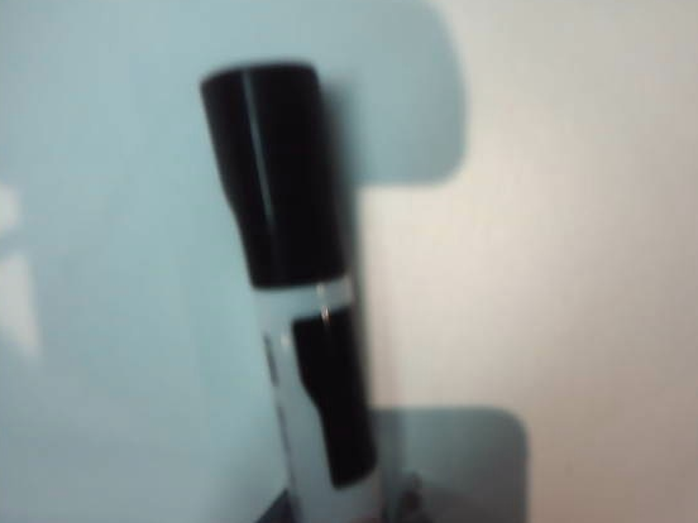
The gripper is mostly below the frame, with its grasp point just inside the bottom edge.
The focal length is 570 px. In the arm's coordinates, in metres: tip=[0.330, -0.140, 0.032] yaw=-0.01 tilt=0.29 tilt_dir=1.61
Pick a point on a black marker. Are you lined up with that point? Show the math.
Black marker: at (297, 300)
Where the gripper would land: (346, 516)
Gap right in the picture ≈ -0.006 m
Gap up in the picture ≈ 0.038 m
Picture right, in the arm's axes = (cos(yaw), sin(yaw)) = (cos(-0.01), sin(-0.01)) = (1.000, -0.010)
Picture up, in the arm's axes = (-sin(yaw), cos(yaw)) = (0.010, 1.000)
Move = gap right · picture right + gap up · picture up = -0.006 · (1.000, -0.010) + 0.038 · (0.010, 1.000) = (-0.006, 0.038) m
New position = tip + move = (0.330, -0.140) + (-0.006, 0.038) = (0.324, -0.102) m
Distance to move = √((-0.006)² + 0.038²) = 0.038 m
Lined up (within 0.02 m)? 0.038 ≥ 0.02, so no
